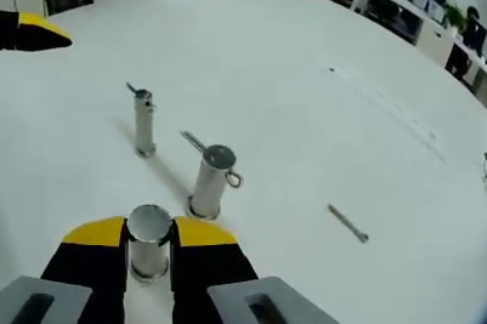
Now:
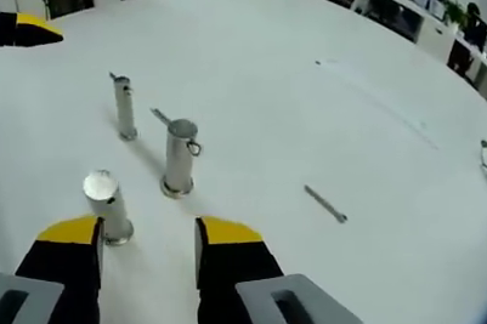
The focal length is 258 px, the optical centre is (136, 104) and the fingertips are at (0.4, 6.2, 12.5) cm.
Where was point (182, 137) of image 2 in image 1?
[221, 168]
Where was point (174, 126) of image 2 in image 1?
[211, 155]
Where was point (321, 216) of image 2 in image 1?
[344, 237]
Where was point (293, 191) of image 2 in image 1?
[314, 210]
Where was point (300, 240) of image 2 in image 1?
[323, 263]
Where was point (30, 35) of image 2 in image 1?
[34, 38]
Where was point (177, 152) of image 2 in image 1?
[212, 181]
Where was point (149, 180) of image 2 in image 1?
[173, 202]
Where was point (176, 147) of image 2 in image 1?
[212, 177]
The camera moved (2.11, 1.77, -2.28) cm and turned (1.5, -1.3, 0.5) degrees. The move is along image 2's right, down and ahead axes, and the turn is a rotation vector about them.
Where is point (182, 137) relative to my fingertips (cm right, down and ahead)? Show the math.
Match in image 1: (221, 168)
Lens distortion: small
Corrected for the turn = (221, 168) rotated by (-1.5, 1.3, -0.5) degrees = (229, 175)
Shift in x = 229 - 182 = 47 px
Pixels from centre = 229 - 136 = 93 px
Depth = (focal length * move right - pixels from centre * move ahead) / shift = (258 * 2.11 - 93 * (-2.28)) / 47 = (544.38 - (-212.04)) / 47 = 756.42 / 47 = 16.1 cm
Right of the camera = (x - centre x) * depth / focal length = (182 - 136) * 16.1 / 258 = 2.9 cm
Down from the camera = (y - centre y) * depth / focal length = (137 - 104) * 16.1 / 258 = 2.1 cm
Offset = (right, down, depth) - fingertips = (2.9, 2.1, 16.1) - (0.4, 6.2, 12.5) = (2.5, -4.1, 3.6) cm
Would the fingertips close on that exact spot? no
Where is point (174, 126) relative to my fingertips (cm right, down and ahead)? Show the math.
Match in image 1: (211, 155)
Lens distortion: small
Corrected for the turn = (211, 155) rotated by (-1.5, 1.3, -0.5) degrees = (218, 162)
Shift in x = 218 - 174 = 44 px
Pixels from centre = 218 - 136 = 82 px
Depth = (focal length * move right - pixels from centre * move ahead) / shift = (258 * 2.11 - 82 * (-2.28)) / 44 = (544.38 - (-186.96)) / 44 = 731.34 / 44 = 16.6 cm
Right of the camera = (x - centre x) * depth / focal length = (174 - 136) * 16.6 / 258 = 2.4 cm
Down from the camera = (y - centre y) * depth / focal length = (126 - 104) * 16.6 / 258 = 1.4 cm
Offset = (right, down, depth) - fingertips = (2.4, 1.4, 16.6) - (0.4, 6.2, 12.5) = (2.0, -4.8, 4.1) cm
Would the fingertips close on that exact spot? no
